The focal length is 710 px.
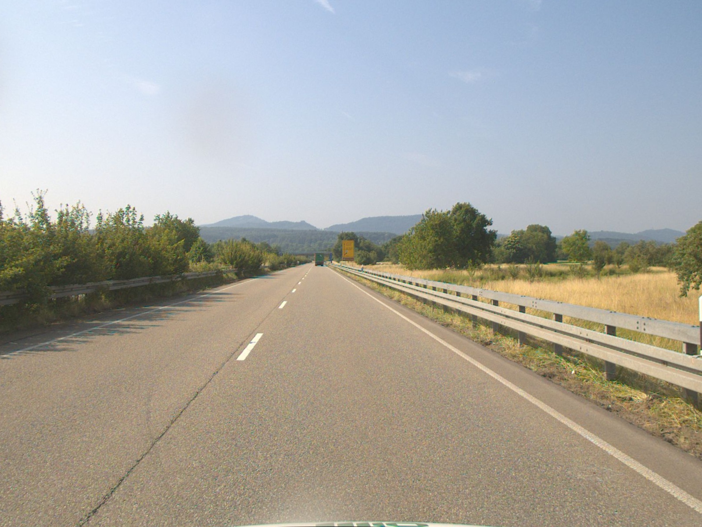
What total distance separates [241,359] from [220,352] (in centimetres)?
82

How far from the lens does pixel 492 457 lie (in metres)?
5.69

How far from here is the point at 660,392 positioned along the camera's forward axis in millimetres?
8412

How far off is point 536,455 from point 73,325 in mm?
12673

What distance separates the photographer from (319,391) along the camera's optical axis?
841 centimetres

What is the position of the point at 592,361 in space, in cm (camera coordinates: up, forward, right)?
(-135, 1031, 349)

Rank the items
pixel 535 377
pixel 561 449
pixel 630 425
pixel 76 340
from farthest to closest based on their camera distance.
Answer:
pixel 76 340 → pixel 535 377 → pixel 630 425 → pixel 561 449

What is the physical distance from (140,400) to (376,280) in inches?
1456

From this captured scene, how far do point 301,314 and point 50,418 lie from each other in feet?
44.8

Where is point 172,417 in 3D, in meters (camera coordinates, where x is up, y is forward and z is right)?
(-1.44, 6.92, -1.76)

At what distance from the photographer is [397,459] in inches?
218

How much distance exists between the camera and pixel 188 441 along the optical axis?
5978 mm

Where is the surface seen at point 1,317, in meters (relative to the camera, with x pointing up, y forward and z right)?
(-1.10, 14.90, -7.42)

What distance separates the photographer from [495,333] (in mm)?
15220

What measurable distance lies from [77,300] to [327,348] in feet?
31.5

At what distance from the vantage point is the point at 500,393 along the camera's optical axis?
8540mm

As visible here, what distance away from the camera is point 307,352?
39.1ft

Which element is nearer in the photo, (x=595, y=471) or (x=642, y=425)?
(x=595, y=471)

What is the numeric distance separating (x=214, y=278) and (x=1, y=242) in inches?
1206

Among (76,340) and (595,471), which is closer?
(595,471)

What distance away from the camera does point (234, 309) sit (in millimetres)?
21629

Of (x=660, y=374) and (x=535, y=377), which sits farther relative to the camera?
(x=535, y=377)

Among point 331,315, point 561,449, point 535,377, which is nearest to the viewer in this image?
point 561,449
